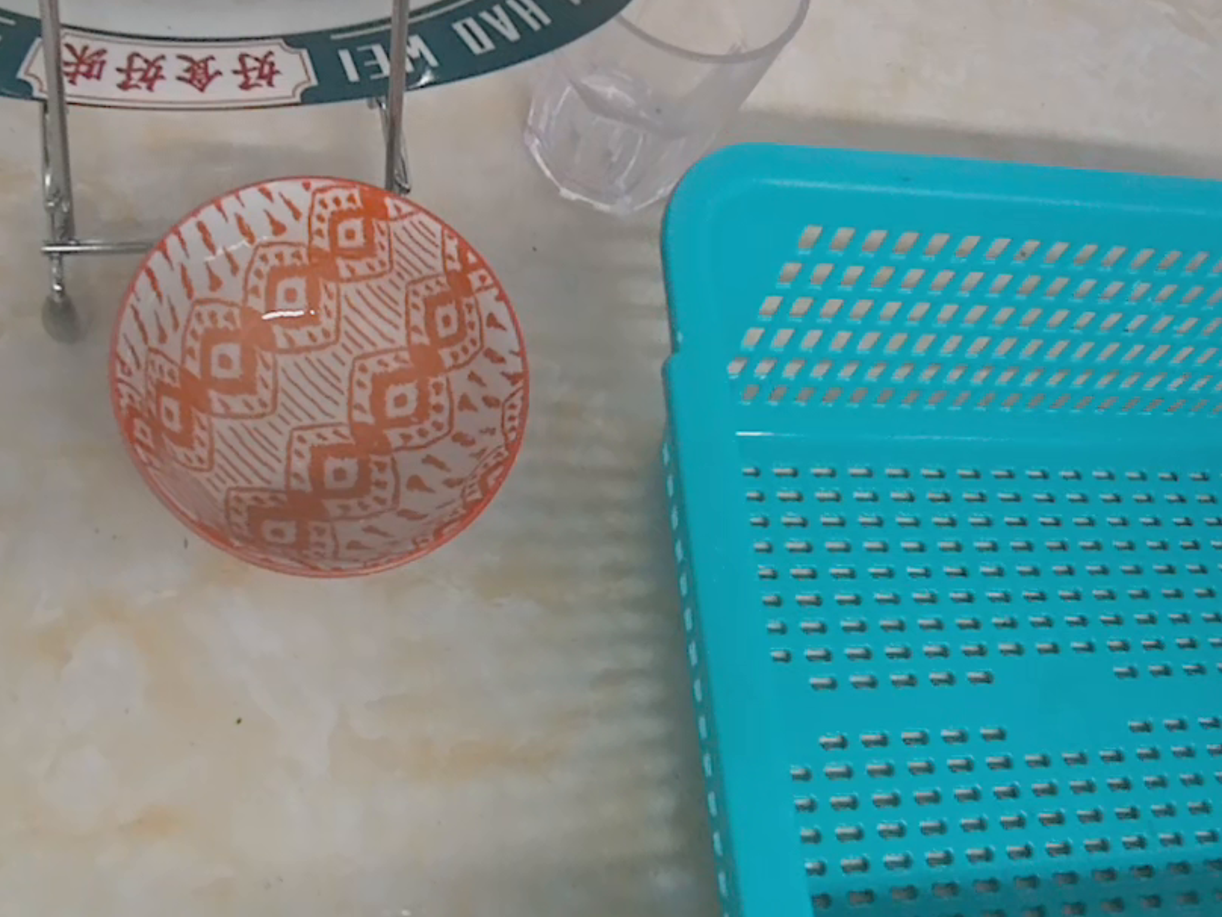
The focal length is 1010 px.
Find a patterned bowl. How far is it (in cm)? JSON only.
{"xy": [316, 351], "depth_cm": 33.1}
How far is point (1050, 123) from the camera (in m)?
0.458
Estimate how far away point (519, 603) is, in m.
0.329
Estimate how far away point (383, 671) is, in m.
0.313
